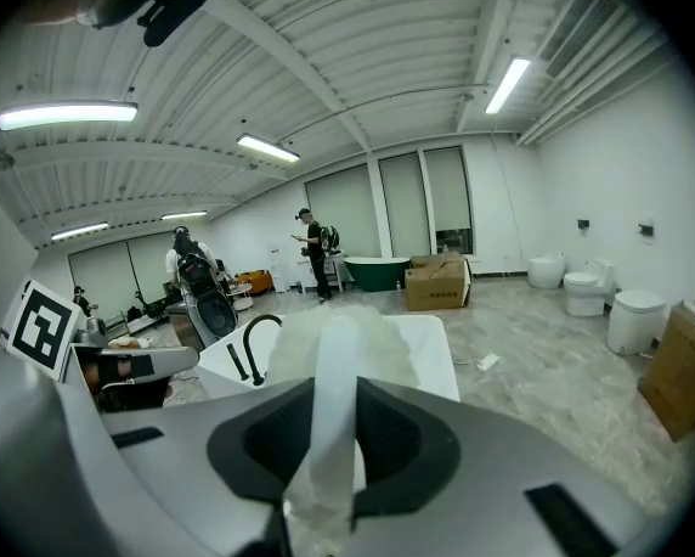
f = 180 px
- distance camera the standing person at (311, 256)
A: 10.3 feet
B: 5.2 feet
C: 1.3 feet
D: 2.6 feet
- A: 10.3 feet
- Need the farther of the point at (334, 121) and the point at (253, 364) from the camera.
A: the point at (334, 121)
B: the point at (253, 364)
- A: the point at (334, 121)
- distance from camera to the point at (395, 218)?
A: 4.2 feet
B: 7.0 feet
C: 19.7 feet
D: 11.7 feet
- D: 11.7 feet
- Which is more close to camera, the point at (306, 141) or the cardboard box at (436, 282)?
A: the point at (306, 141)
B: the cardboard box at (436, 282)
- B: the cardboard box at (436, 282)
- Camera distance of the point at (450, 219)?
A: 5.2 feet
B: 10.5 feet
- B: 10.5 feet
